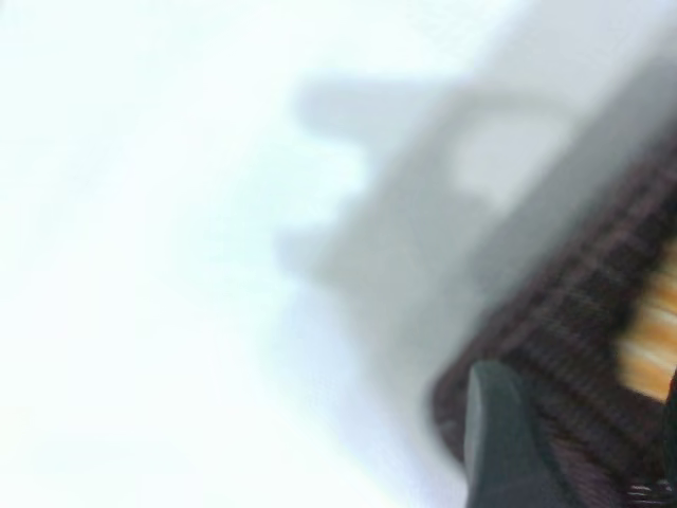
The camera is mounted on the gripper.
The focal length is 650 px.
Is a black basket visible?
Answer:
Yes
